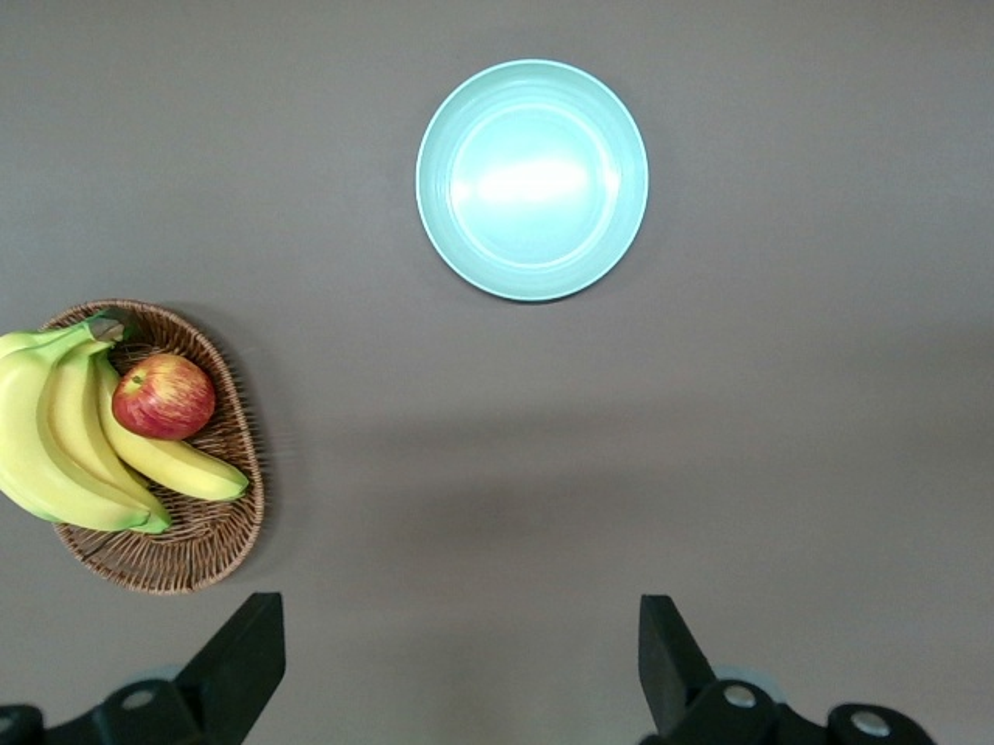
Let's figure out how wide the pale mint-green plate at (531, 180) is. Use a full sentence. The breadth of the pale mint-green plate at (531, 180) is about 7.8 inches.
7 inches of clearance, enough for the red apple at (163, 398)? yes
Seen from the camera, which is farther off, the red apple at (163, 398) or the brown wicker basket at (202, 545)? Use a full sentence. Comparing the red apple at (163, 398) with the brown wicker basket at (202, 545), the object at greater depth is the brown wicker basket.
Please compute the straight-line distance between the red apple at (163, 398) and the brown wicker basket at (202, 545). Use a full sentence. The red apple at (163, 398) and the brown wicker basket at (202, 545) sit about 6.6 inches from each other.
